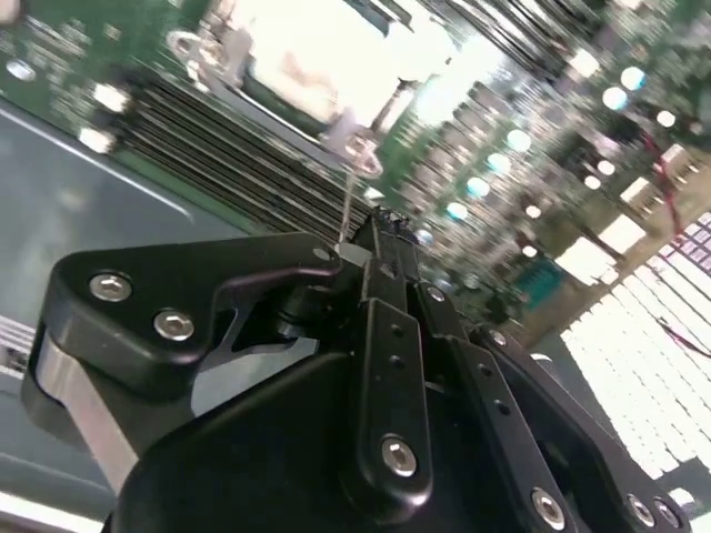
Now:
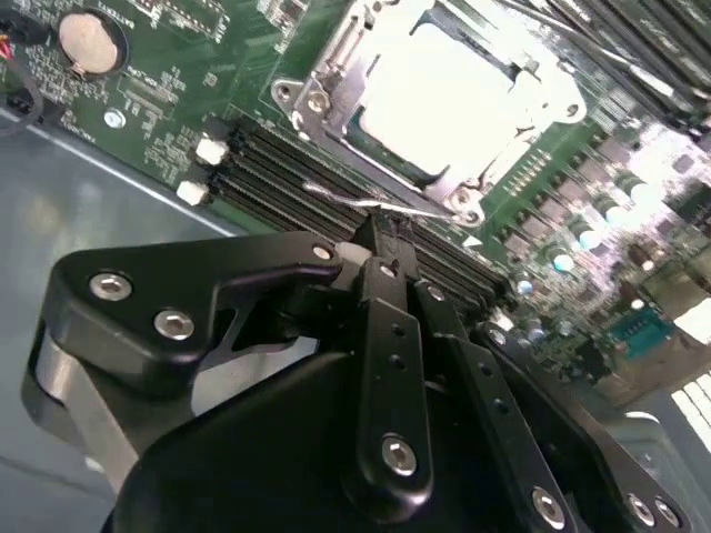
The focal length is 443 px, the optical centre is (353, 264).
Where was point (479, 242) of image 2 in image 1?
[380, 194]
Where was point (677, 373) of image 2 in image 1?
[566, 315]
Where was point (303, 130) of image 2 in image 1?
[203, 82]
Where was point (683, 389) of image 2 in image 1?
[569, 327]
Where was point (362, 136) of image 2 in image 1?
[257, 86]
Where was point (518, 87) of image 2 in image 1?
[392, 37]
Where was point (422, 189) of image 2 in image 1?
[319, 139]
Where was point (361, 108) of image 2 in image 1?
[252, 58]
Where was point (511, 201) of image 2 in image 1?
[404, 151]
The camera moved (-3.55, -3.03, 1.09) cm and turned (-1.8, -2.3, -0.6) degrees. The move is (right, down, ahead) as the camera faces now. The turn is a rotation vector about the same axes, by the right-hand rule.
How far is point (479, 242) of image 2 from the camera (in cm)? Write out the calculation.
Match in image 1: (380, 194)
Lens distortion: small
With the camera's turn undone = (380, 194) rotated by (1.8, 2.3, 0.6) degrees = (399, 180)
Disparity in x = 399 - 479 = -80 px
Pixels from centre = 399 - 353 = 46 px
Depth = (focal length × move right - pixels from centre × move ahead) / disparity = (443 × (-3.55) - 46 × 1.09) / (-80) = (-1572.65 - 50.14) / (-80) = -1622.79 / (-80) = 20.3 cm
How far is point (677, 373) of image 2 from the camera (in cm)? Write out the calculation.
Match in image 1: (566, 315)
Lens distortion: small
With the camera's turn undone = (566, 315) rotated by (1.8, 2.3, 0.6) degrees = (587, 304)
Disparity in x = 587 - 677 = -90 px
Pixels from centre = 587 - 353 = 234 px
Depth = (focal length × move right - pixels from centre × move ahead) / disparity = (443 × (-3.55) - 234 × 1.09) / (-90) = (-1572.65 - 255.06) / (-90) = -1827.71 / (-90) = 20.3 cm
